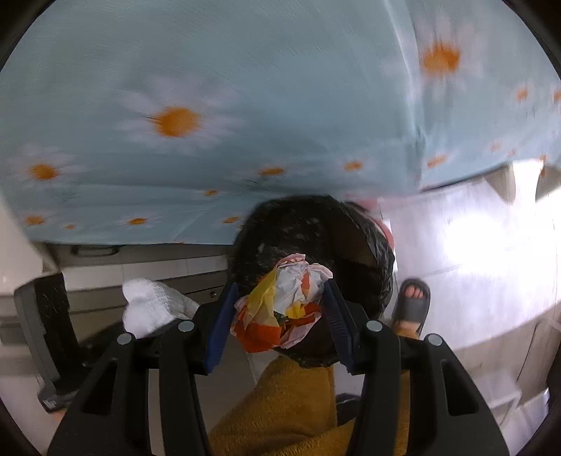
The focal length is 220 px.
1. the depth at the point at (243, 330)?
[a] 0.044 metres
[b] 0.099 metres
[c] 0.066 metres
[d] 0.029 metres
b
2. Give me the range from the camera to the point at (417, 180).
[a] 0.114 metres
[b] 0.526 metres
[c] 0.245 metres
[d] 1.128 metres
c
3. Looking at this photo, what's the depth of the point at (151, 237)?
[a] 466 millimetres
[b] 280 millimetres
b
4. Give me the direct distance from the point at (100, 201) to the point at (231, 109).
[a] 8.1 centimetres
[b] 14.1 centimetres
b
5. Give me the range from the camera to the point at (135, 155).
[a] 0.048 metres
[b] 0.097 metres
b
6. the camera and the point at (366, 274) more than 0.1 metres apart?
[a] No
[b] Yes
b
